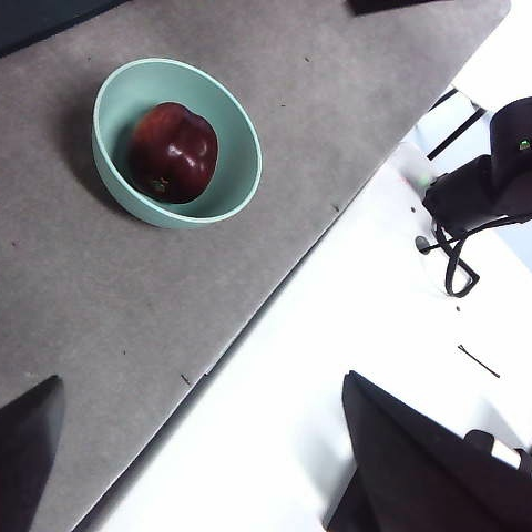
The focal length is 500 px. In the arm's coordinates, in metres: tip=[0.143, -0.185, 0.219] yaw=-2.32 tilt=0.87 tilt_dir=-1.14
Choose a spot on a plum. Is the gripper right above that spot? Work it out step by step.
Plum: at (172, 153)
Going straight down, the gripper lands at: (67, 450)
Error right in the image ≈ 0.041 m
Error up in the image ≈ 0.182 m
Image right, in the arm's axes = (cos(yaw), sin(yaw)) = (cos(-2.32), sin(-2.32)) = (-0.681, -0.732)
Image up, in the arm's axes = (-sin(yaw), cos(yaw)) = (0.732, -0.681)
Move = error right × image right + error up × image up = 0.041 × (-0.681, -0.732) + 0.182 × (0.732, -0.681) = (0.105, -0.154) m
Target = tip + move = (0.143, -0.185) + (0.105, -0.154) = (0.248, -0.339) m
Length of the move = √(0.105² + (-0.154)²) = 0.186 m
Lined up (within 0.02 m)? 0.186 ≥ 0.02, so no
